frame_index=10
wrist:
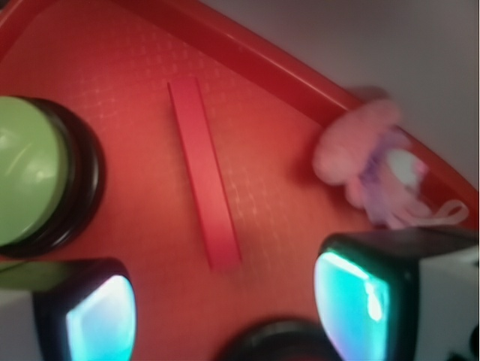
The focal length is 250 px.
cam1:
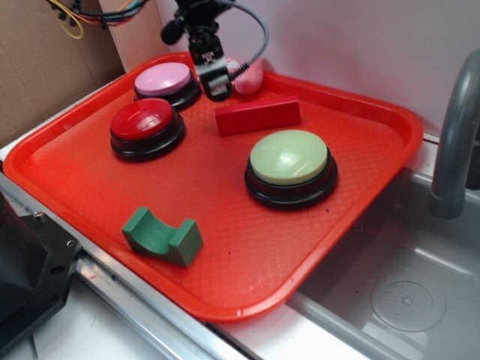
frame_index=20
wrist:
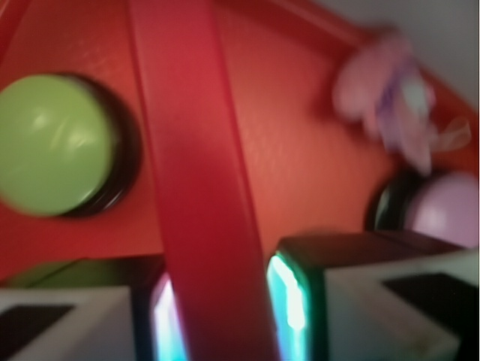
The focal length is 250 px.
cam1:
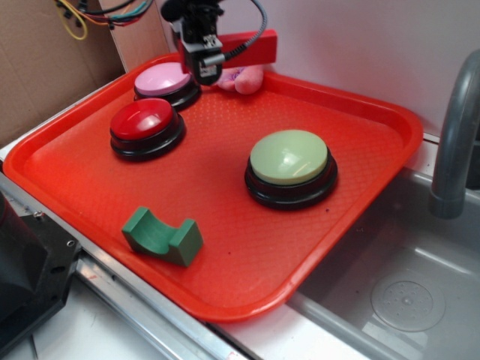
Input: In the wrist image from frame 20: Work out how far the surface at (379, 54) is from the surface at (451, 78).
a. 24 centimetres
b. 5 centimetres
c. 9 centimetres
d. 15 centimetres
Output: b. 5 centimetres
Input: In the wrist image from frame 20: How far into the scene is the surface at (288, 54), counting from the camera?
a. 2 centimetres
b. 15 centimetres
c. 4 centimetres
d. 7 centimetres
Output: b. 15 centimetres
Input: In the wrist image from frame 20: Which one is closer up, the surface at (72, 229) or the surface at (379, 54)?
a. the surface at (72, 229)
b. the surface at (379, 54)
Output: b. the surface at (379, 54)
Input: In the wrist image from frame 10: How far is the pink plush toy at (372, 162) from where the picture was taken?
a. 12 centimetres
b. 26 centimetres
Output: a. 12 centimetres
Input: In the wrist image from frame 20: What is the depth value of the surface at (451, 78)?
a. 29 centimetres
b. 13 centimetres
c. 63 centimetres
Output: b. 13 centimetres
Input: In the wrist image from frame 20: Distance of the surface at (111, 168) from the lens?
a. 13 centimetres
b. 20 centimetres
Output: a. 13 centimetres
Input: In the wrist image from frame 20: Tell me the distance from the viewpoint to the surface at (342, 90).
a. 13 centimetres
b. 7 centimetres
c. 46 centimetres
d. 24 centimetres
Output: a. 13 centimetres
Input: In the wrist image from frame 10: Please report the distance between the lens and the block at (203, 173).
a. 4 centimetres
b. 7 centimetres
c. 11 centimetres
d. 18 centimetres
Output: c. 11 centimetres
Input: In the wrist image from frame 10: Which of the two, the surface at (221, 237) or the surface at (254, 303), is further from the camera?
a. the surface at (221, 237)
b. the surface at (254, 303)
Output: b. the surface at (254, 303)
